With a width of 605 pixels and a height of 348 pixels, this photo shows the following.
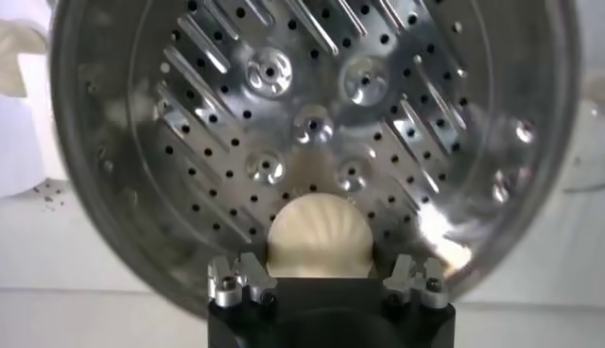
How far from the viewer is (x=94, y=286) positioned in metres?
0.461

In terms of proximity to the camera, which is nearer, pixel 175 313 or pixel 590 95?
pixel 590 95

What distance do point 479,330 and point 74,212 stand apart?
24.01 inches

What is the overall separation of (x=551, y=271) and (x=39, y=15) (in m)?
0.754

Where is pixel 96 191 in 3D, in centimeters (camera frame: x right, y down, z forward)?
(-15.2, 1.2, 22.3)

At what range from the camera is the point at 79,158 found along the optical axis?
7.26 inches

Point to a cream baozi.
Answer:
(319, 236)

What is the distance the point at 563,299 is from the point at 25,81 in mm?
819

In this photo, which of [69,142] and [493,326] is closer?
[69,142]

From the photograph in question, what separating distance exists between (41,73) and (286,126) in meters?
0.306

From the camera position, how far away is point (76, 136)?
177 mm

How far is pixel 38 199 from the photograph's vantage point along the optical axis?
1.335ft

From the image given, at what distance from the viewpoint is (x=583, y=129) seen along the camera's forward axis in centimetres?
39.4

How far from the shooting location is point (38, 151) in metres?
0.379

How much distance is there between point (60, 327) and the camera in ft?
1.387

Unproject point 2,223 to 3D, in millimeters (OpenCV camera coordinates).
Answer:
(-414, 66, 419)

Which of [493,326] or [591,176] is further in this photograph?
[493,326]

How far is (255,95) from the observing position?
24.5 centimetres
